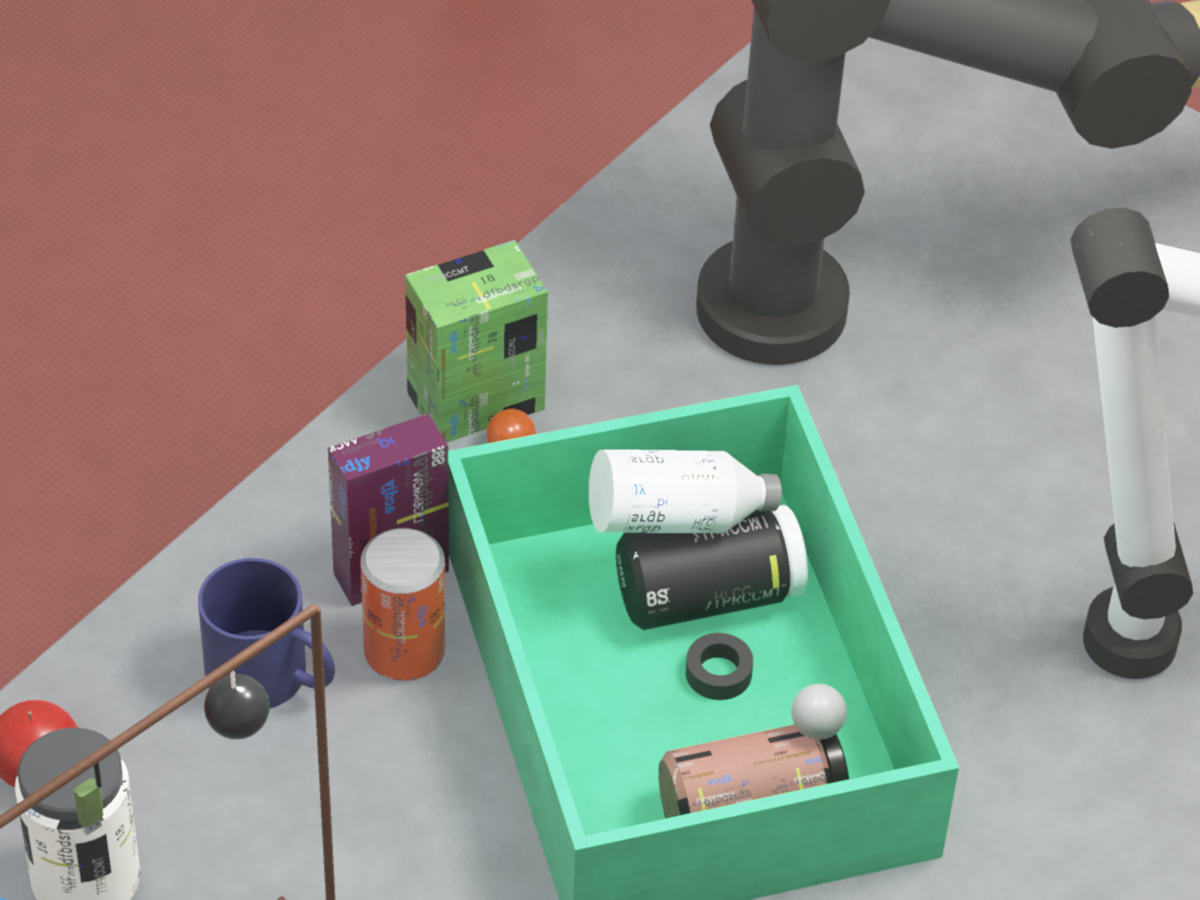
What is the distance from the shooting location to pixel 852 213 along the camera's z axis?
2897mm

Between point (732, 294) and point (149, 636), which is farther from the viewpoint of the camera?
point (732, 294)

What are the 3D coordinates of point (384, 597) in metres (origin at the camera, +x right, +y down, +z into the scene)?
(-0.169, 0.116, 2.686)

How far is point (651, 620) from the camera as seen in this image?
2.765m

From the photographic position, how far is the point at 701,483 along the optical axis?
2.721 m

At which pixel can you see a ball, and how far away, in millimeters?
[236, 707], 2220 millimeters

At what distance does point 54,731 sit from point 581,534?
52.8cm

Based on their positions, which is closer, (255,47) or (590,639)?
(590,639)

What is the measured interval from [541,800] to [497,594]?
0.167 m

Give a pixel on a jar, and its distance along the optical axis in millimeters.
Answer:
(711, 569), 2759 millimeters

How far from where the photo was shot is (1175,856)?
2.679 metres

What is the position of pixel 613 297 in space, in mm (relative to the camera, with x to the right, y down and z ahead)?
(12, -136, 3056)

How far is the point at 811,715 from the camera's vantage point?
261.5cm

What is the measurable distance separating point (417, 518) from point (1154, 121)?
689 millimetres

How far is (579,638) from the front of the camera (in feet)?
9.182

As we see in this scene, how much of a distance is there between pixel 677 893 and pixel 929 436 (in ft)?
1.790

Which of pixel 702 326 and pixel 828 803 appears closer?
pixel 828 803

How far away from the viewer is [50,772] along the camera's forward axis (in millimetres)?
2519

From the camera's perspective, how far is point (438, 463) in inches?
107.62
